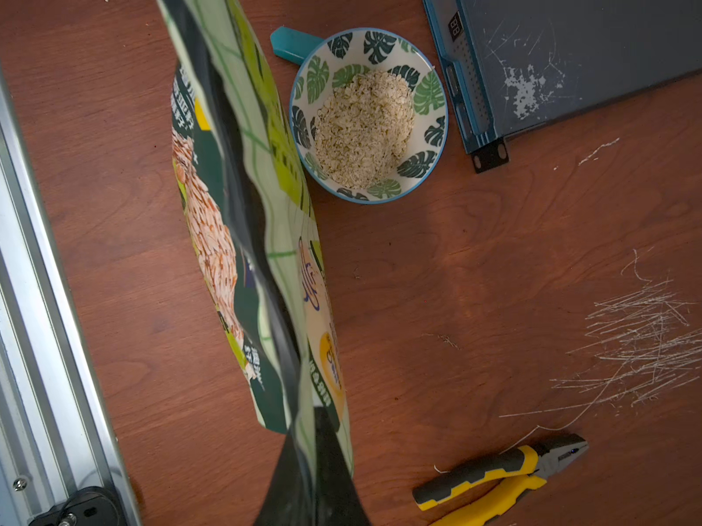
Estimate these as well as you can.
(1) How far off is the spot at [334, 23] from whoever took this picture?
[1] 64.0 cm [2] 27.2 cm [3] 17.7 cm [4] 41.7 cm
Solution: 2
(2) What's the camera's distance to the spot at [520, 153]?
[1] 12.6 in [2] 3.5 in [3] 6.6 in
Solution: 1
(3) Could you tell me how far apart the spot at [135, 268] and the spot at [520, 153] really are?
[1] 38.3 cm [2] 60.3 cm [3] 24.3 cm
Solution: 1
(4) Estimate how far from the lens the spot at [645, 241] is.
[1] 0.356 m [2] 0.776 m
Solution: 1
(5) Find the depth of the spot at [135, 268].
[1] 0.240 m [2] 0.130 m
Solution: 1
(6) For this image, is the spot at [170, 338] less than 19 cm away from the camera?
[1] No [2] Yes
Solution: 1
